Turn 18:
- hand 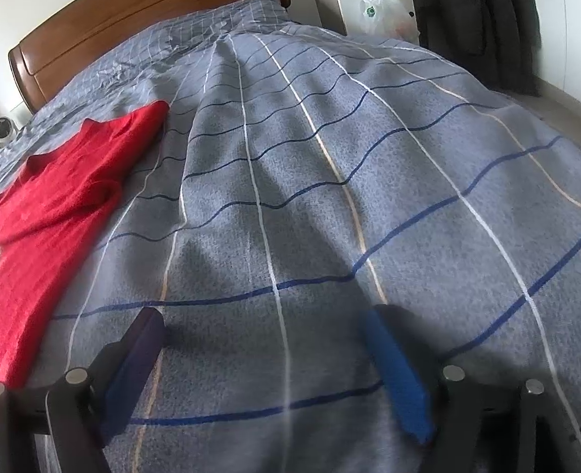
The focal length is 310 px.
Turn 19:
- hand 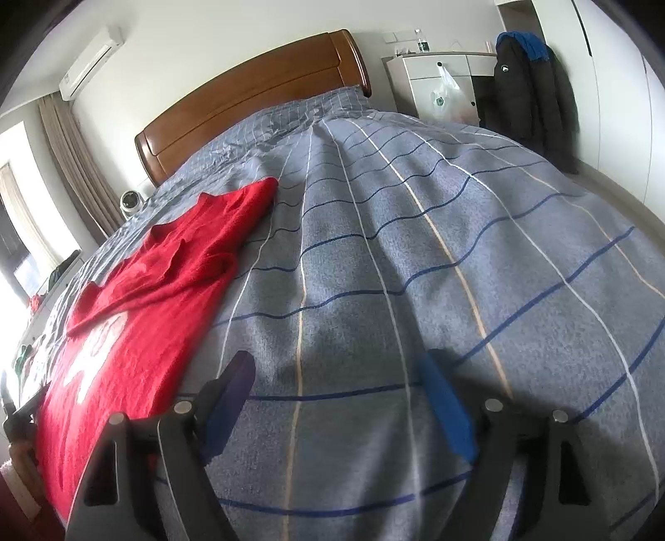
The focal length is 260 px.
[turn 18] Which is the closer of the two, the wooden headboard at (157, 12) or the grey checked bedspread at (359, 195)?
grey checked bedspread
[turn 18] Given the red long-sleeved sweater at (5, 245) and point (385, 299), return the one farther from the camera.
red long-sleeved sweater at (5, 245)
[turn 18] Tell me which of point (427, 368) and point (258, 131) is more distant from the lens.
point (258, 131)
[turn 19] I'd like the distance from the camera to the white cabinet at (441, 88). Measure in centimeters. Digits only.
100.3
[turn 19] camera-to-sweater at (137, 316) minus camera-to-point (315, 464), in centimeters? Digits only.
10.8
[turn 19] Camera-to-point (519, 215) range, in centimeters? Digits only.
11.8
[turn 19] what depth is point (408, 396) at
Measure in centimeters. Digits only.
8.5
